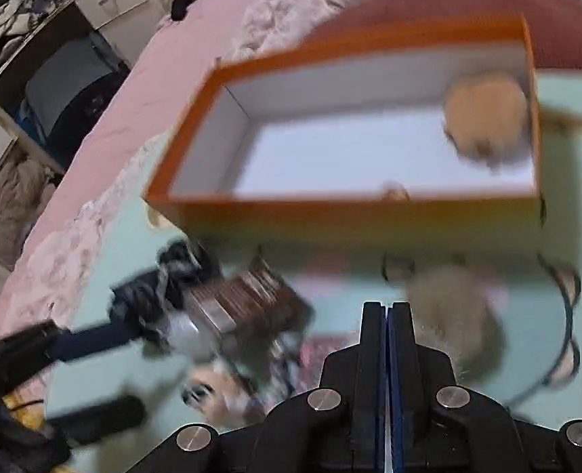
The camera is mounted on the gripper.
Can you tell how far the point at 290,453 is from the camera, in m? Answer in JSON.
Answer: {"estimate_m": 0.07}
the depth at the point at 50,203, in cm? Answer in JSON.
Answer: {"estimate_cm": 98}
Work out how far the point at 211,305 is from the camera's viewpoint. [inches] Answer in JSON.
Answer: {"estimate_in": 9}
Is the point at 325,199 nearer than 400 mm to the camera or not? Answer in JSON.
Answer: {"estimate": true}
